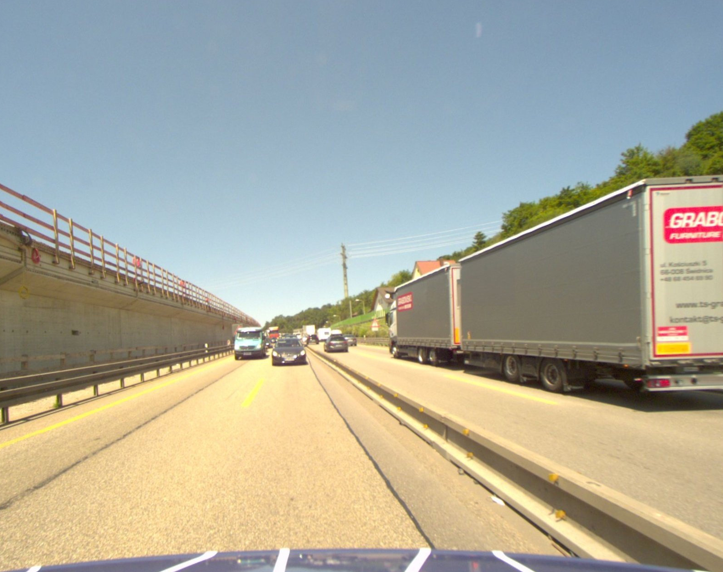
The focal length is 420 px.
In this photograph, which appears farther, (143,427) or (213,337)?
(213,337)

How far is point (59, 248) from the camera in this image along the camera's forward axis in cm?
1382

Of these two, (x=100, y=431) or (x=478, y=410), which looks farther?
(x=478, y=410)

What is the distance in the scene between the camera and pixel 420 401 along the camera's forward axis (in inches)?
401

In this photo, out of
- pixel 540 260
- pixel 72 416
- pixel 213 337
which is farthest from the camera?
pixel 213 337

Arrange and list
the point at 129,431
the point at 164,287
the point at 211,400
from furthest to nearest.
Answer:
the point at 164,287, the point at 211,400, the point at 129,431

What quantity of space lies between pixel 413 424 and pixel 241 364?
18783mm

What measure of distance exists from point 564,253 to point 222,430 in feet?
26.7

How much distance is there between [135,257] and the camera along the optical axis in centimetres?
2123

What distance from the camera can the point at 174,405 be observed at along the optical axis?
31.3 feet

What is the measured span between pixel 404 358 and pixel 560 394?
12.5 m

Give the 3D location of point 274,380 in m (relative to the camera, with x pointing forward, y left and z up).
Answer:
(15.04, 3.36, -3.55)

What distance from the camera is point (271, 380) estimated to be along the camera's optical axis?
1504 centimetres

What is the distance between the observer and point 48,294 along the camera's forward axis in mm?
13946

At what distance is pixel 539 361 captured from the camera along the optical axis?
427 inches

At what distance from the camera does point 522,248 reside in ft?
39.1

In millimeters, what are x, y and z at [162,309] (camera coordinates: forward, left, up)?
(26389, 13697, -1496)

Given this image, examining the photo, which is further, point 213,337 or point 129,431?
point 213,337

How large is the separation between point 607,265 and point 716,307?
219 centimetres

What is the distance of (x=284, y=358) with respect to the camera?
20.7m

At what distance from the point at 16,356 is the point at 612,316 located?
16696 millimetres

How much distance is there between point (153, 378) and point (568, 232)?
15888mm

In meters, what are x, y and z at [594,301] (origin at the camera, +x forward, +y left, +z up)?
(9.35, -4.48, -0.40)
